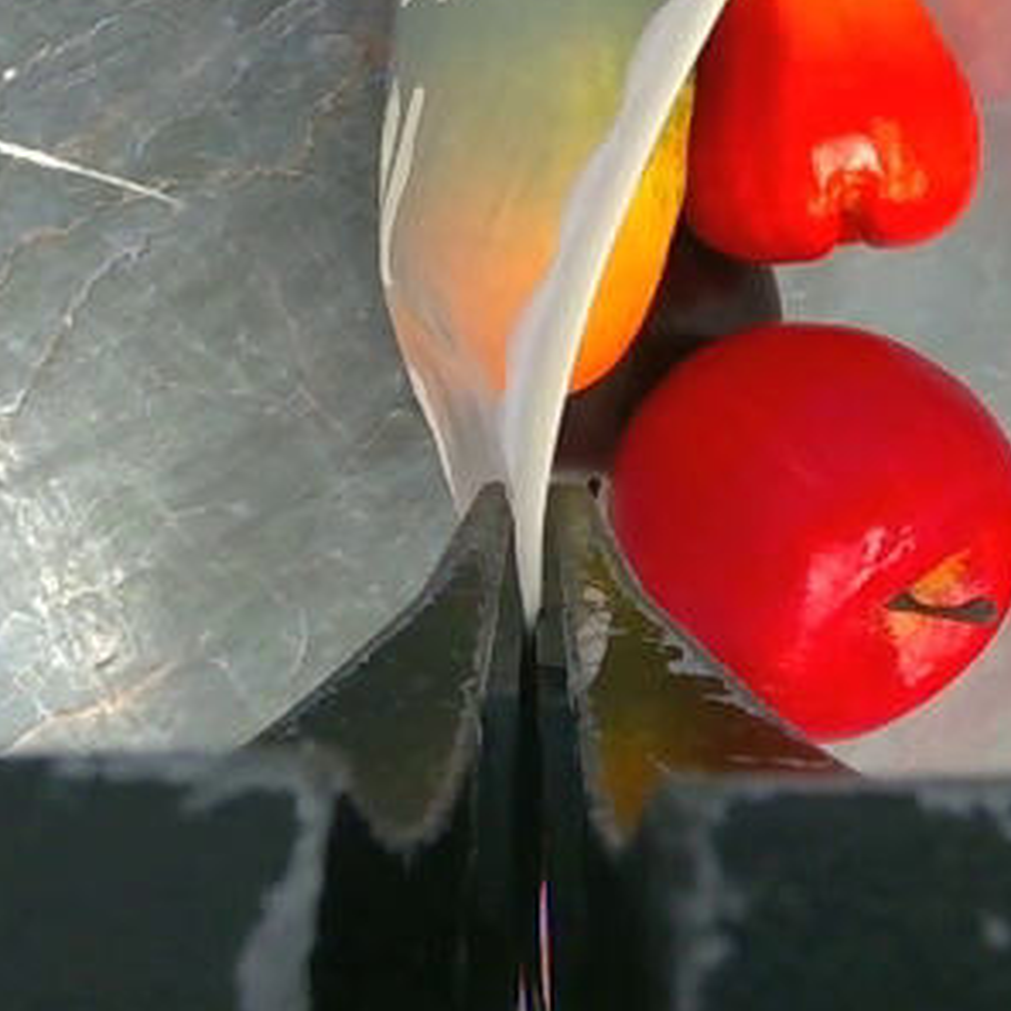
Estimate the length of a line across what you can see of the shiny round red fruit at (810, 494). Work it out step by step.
Physical size ~ 7.7 cm
Edges: (682, 367), (972, 656)
Apparent size = sqrt((972 - 682)**2 + (656 - 367)**2) = 409 px
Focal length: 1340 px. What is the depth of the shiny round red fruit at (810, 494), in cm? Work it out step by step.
Distance = focal length * physical size / apparent size = 1340 * 7.7 / 409 = 25.2 cm
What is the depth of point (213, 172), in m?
0.329
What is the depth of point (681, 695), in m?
0.088
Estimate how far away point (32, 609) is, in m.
0.327
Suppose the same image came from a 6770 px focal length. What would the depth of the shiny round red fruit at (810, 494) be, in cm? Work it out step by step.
Distance = focal length * physical size / apparent size = 6770 * 7.7 / 409 = 127.5 cm
